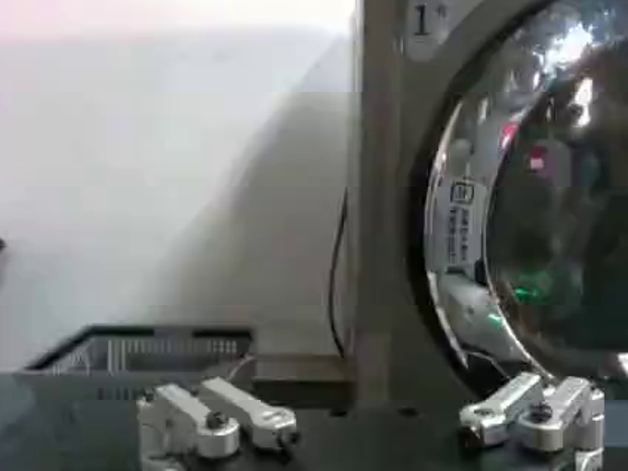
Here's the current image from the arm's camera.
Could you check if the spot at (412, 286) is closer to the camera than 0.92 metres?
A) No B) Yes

B) Yes

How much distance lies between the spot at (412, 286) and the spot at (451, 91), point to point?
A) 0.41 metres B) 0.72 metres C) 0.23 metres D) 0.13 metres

C) 0.23 metres

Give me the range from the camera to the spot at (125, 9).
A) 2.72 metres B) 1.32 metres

B) 1.32 metres

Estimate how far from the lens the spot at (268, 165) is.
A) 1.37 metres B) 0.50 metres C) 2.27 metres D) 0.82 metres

A) 1.37 metres

